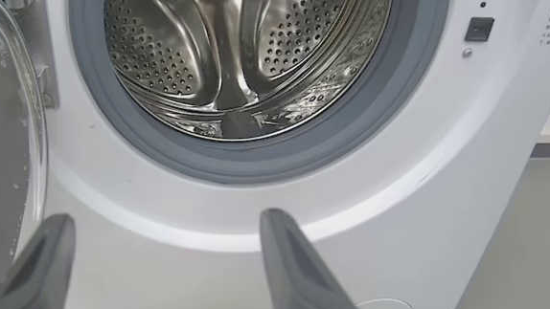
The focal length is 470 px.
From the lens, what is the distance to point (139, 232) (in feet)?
1.634

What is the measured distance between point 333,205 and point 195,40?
0.411 meters

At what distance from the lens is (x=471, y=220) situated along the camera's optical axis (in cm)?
58.6

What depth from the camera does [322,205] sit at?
550 millimetres

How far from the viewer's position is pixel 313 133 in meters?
0.529

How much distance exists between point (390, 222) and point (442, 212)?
0.196 ft

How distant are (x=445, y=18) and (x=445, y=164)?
0.151m

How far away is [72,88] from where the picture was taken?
0.426m

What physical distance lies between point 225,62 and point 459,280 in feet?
1.673

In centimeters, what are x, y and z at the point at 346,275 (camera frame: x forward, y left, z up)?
(59.1, -8.5, -15.0)

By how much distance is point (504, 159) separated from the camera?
0.548m

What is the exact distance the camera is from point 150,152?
1.560 feet

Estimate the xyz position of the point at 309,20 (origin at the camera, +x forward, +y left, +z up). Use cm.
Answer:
(84.9, -5.5, 23.0)

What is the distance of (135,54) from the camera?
2.554ft

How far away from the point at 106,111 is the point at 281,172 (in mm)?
197

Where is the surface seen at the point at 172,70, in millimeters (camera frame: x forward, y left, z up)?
(816, 180, 148)

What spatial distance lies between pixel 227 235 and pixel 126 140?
0.165m

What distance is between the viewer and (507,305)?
2.816 feet
